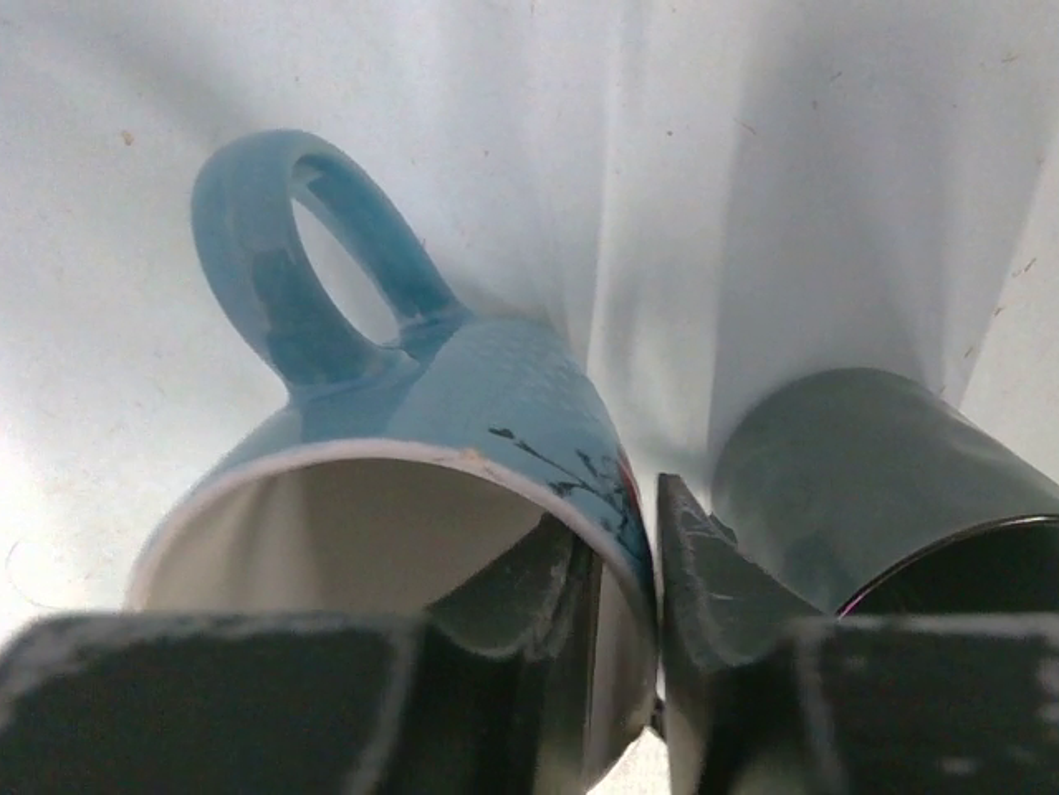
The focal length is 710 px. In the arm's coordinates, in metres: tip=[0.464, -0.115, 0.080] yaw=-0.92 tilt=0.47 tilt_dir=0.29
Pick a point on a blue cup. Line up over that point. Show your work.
Blue cup: pixel (431, 381)
Where the gripper would land: (592, 367)
Offset right in the image ≈ -0.036 m
Offset up in the image ≈ 0.032 m
Image right, in the arm's axes = (cos(yaw), sin(yaw)) = (cos(-0.92), sin(-0.92)) = (0.606, -0.796)
Image up, in the arm's axes = (-sin(yaw), cos(yaw)) = (0.796, 0.606)
Move = offset right × image right + offset up × image up = -0.036 × (0.606, -0.796) + 0.032 × (0.796, 0.606) = (0.004, 0.048) m
Goal = tip + move = (0.464, -0.115) + (0.004, 0.048) = (0.468, -0.067) m
Length of the move = √(0.004² + 0.048²) = 0.048 m
Lined up to begin with (within 0.02 m)? 0.048 ≥ 0.02, so no
